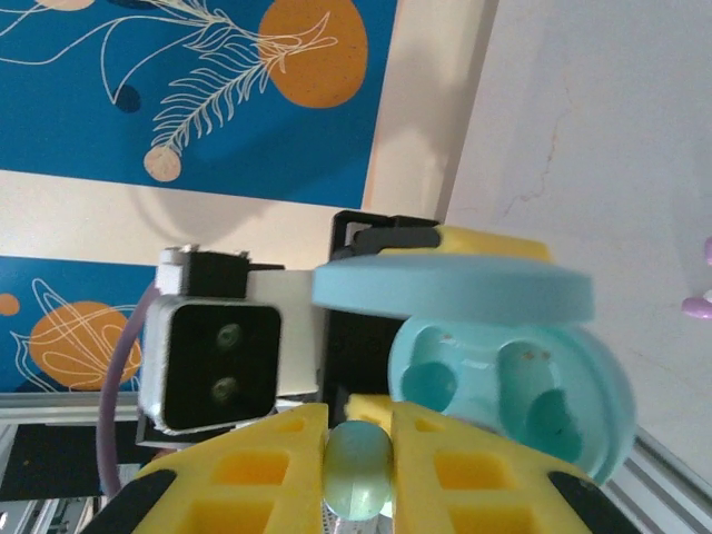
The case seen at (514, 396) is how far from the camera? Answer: 3.6 inches.
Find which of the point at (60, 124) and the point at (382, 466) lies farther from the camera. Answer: The point at (60, 124).
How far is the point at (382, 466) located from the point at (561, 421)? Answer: 1.4 inches.
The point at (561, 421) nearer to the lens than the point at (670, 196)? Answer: Yes.
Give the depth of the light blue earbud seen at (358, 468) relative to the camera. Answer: 3.1 inches.
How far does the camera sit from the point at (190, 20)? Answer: 22.5 inches.
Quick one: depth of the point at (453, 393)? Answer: 4.1 inches.
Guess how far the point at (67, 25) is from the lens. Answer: 21.3 inches.
